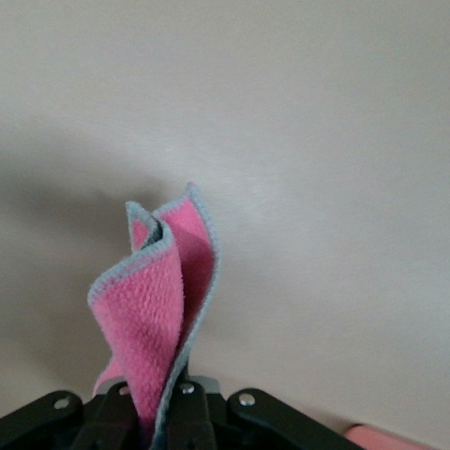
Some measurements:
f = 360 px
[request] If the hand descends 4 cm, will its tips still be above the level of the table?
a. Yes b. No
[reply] a.
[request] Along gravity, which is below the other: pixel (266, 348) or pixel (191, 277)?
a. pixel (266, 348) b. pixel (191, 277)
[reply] a.
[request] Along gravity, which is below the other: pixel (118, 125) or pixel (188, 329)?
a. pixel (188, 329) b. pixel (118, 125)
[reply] b.
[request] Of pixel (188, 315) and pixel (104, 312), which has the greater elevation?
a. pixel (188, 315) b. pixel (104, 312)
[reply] b.
